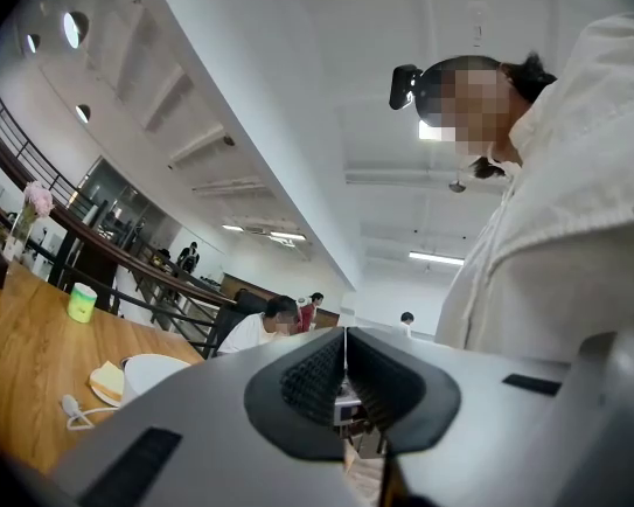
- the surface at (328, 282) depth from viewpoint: 17 feet
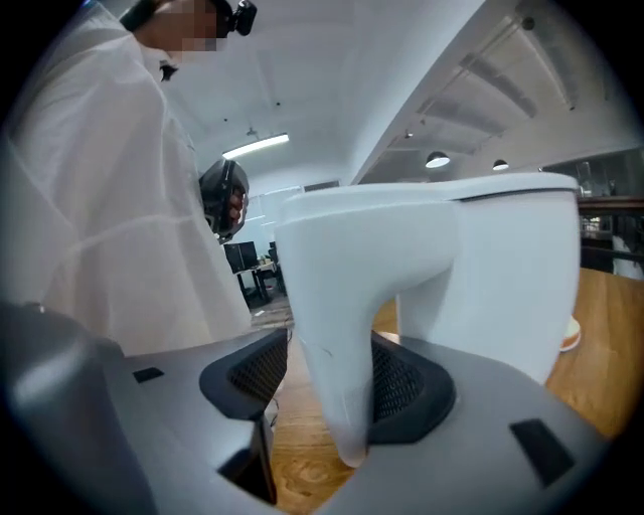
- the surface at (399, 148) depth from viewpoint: 12 feet
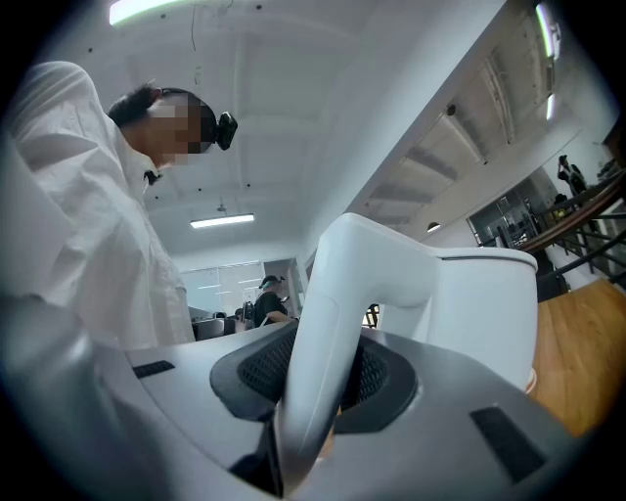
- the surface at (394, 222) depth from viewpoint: 20 feet
